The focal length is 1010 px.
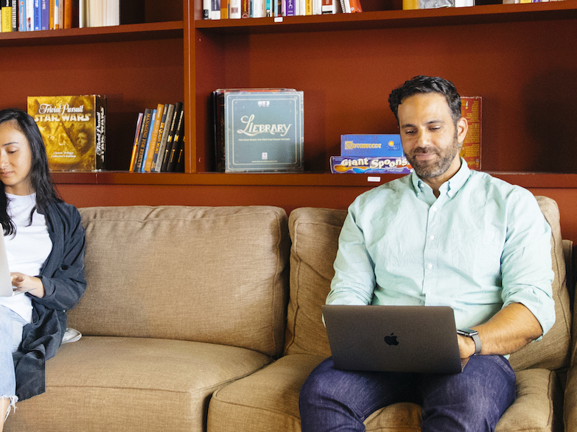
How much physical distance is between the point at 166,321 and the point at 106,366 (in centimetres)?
40

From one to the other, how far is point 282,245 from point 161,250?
0.34 metres

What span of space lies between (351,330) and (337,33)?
59.6 inches

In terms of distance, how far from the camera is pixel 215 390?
236 centimetres

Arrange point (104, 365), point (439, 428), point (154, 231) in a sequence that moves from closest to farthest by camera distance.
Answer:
point (439, 428), point (104, 365), point (154, 231)

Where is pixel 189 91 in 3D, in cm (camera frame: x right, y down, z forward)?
(-31, -39, 313)

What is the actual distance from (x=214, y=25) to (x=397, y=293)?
3.73 ft

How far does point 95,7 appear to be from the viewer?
3285 millimetres

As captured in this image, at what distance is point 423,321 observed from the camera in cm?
206

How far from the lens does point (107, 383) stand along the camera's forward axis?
7.67ft

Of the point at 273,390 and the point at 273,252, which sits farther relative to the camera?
the point at 273,252

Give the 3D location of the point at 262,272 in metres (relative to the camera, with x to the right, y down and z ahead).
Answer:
(-0.07, 0.15, 2.79)

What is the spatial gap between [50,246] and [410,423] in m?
1.12

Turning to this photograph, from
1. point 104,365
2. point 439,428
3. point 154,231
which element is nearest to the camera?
point 439,428

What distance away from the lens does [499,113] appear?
10.8ft

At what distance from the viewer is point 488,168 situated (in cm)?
330

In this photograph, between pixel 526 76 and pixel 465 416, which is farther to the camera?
pixel 526 76

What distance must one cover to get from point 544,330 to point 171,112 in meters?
1.41

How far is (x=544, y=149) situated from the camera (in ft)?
10.7

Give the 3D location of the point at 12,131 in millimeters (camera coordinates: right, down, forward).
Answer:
(-770, -237, 2743)

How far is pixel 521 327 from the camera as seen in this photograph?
7.58 ft

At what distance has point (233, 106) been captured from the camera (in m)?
3.16

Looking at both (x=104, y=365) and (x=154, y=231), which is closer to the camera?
(x=104, y=365)
